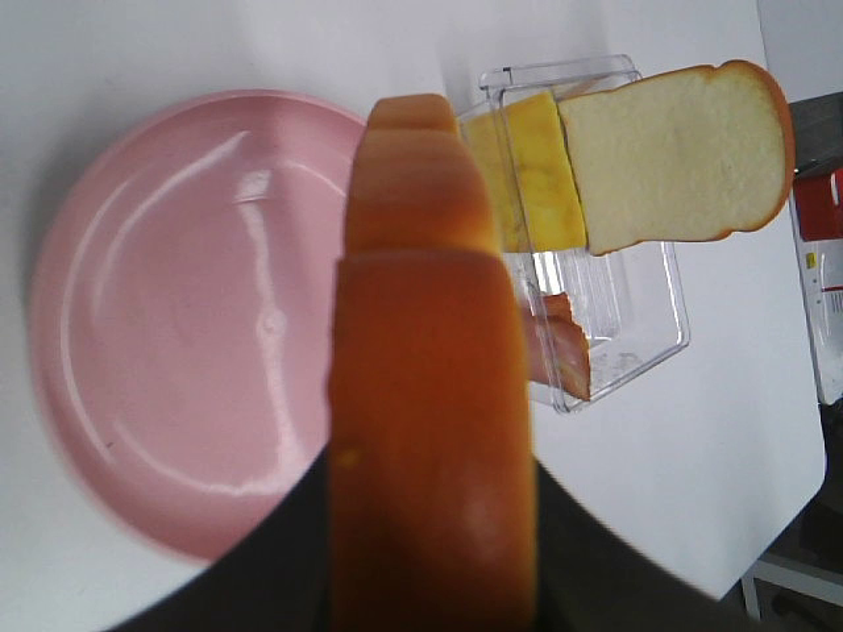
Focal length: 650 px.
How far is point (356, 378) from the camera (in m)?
0.06
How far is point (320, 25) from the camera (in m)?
0.34
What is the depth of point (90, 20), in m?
0.28
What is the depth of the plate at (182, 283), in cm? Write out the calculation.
True span ~ 18.2 cm
Opposite edges: (158, 542), (210, 96)
Span in the image = sqrt((210 - 158)**2 + (542 - 96)**2) = 449 px
Depth = focal length * true span / span in the image = 650 * 18.2 / 449 = 26.3 cm
